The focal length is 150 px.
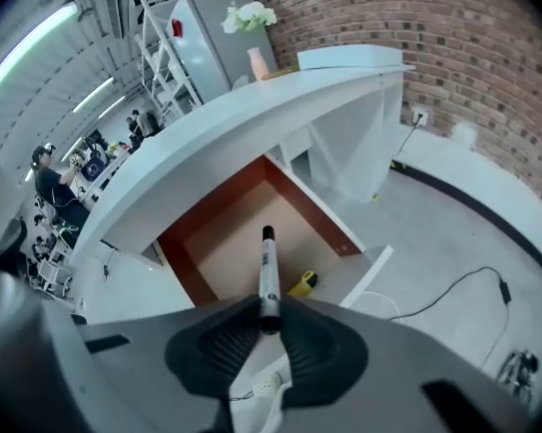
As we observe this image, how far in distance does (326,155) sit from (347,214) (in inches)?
15.13

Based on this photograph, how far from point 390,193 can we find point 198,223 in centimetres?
113.3

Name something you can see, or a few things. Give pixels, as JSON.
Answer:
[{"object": "black-and-white marker", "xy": [267, 279]}]

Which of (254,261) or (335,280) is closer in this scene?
(335,280)

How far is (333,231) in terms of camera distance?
0.283 meters

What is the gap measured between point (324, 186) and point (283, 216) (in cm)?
83.2

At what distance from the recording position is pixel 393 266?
0.618m

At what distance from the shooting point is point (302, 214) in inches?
13.66

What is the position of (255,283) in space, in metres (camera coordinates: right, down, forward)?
(-0.035, 0.148, 0.314)

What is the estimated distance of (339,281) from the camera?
0.723 feet

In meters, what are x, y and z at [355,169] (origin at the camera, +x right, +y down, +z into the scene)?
(0.474, -0.268, 0.764)

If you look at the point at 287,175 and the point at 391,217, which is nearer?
the point at 287,175

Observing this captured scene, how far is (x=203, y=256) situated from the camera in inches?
13.18

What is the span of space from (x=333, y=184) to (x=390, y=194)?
40.2cm

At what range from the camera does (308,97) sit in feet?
0.594

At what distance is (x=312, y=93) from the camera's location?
179 mm

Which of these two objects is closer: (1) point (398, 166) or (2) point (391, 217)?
(2) point (391, 217)

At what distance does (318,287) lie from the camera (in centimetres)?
27.1
